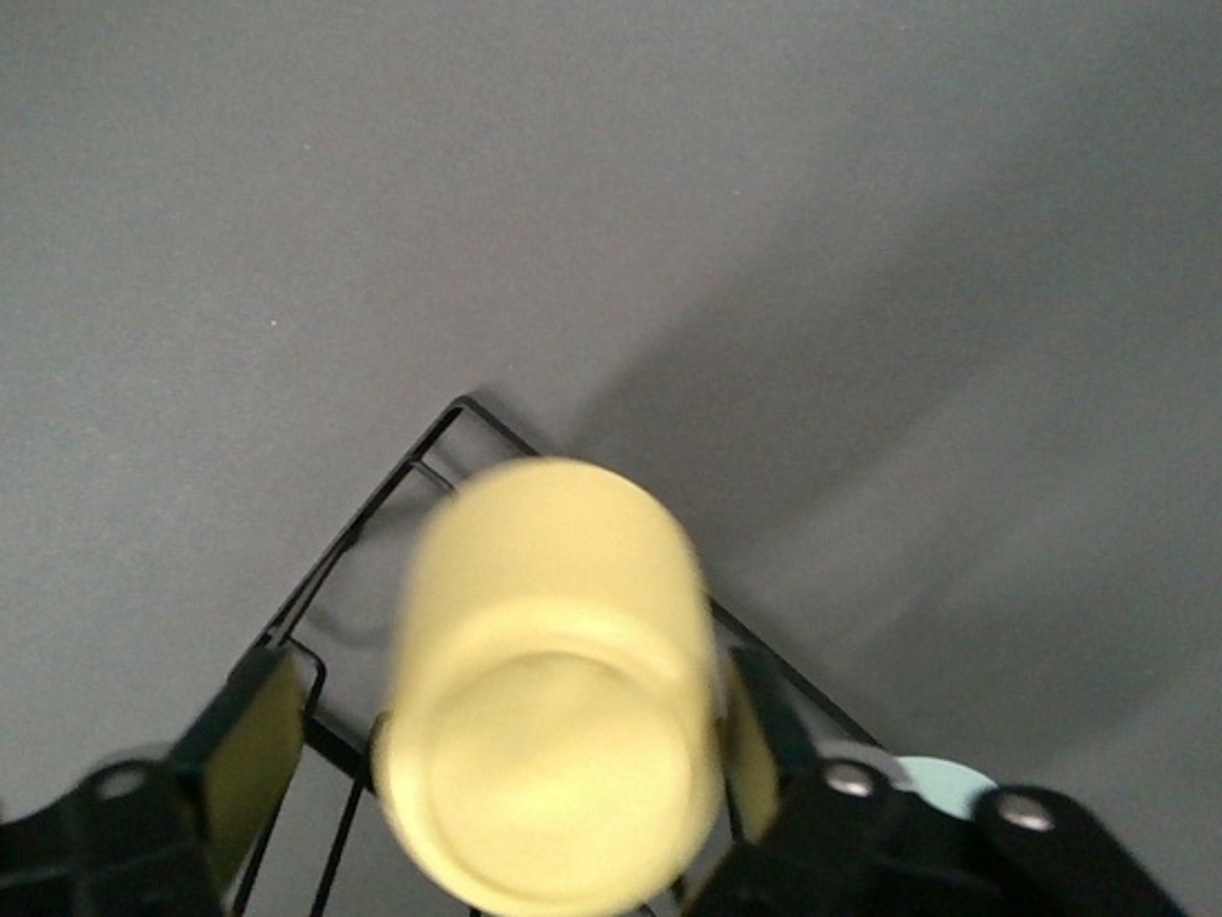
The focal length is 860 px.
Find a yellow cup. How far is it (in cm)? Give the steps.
Position in the image: (550, 777)
Endpoints: (392, 687), (713, 687)
Size in pixels = 713 - 392 = 321 px
Physical size ≈ 5.5 cm
Depth = focal length × physical size / size in pixels = 860 × 5.5 / 321 = 14.7 cm
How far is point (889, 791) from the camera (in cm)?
10.6
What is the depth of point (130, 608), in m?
0.303
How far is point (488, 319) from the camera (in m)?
0.285
